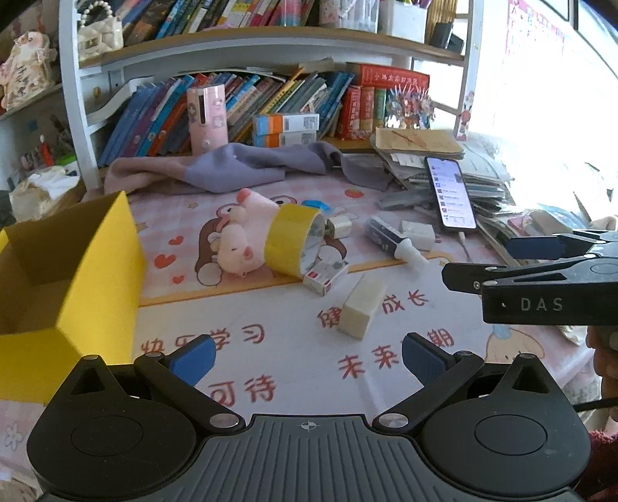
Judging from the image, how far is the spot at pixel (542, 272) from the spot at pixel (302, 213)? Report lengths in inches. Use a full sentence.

The spot at pixel (542, 272) and the spot at pixel (302, 213) sit about 10 in from each other.

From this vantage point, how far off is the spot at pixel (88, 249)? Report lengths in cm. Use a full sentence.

In this image, the depth of the spot at pixel (88, 249) is roughly 20 cm.

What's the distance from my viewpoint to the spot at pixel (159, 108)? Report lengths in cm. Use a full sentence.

The spot at pixel (159, 108) has a depth from the camera of 53 cm.

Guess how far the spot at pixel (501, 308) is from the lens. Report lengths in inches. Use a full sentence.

In camera coordinates, the spot at pixel (501, 308) has a depth of 4 in.

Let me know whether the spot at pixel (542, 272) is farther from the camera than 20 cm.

No

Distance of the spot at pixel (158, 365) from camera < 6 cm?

No

